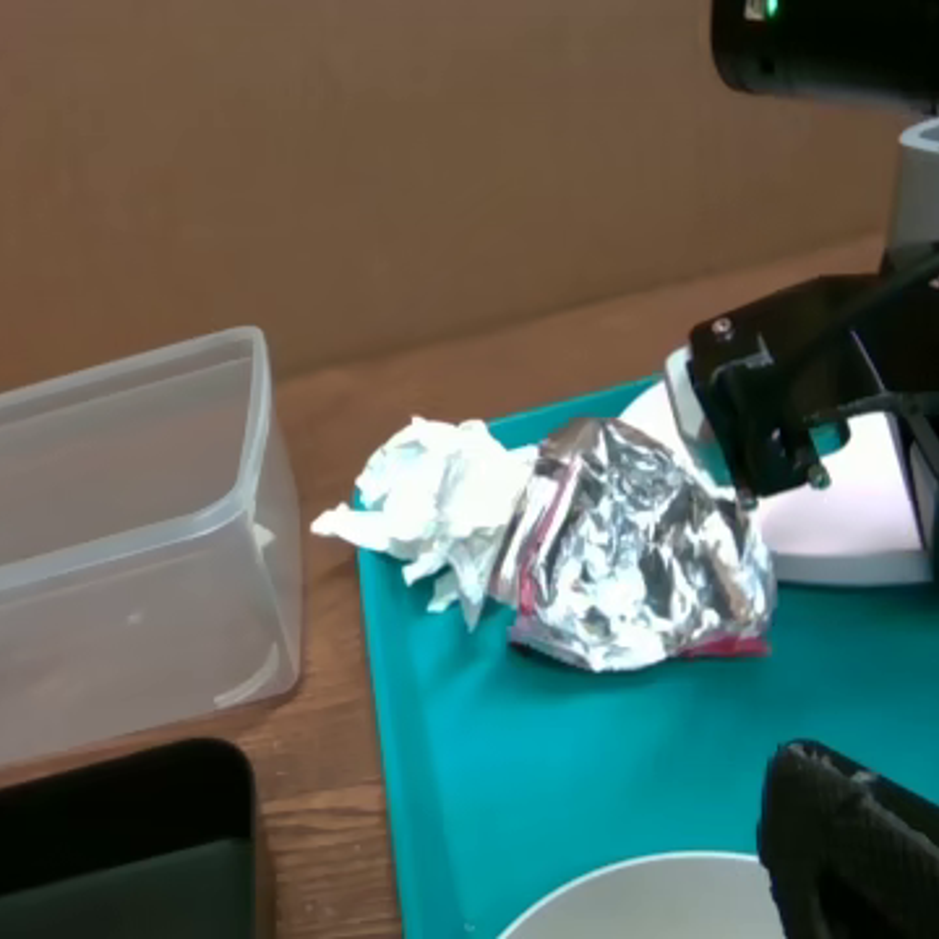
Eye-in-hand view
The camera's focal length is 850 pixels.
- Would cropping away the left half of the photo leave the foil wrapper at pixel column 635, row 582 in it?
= yes
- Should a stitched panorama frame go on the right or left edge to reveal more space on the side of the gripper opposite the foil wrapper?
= left
